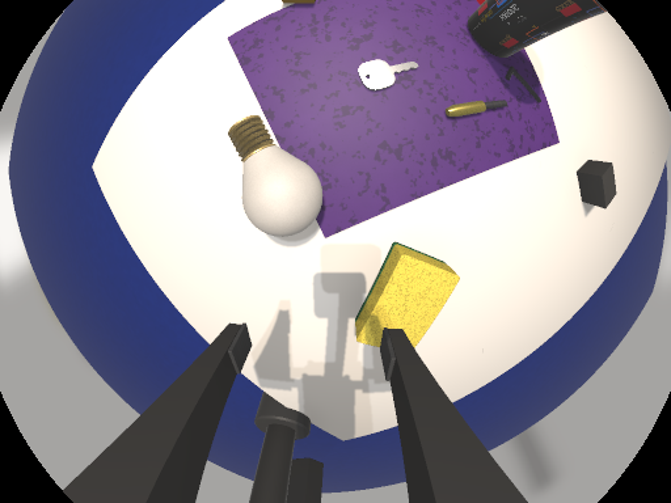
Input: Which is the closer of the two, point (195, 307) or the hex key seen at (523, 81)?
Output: The hex key seen at (523, 81)
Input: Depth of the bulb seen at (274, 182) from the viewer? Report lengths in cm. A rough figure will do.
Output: Roughly 12 centimetres
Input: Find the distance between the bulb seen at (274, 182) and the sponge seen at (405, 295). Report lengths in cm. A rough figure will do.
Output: Roughly 12 centimetres
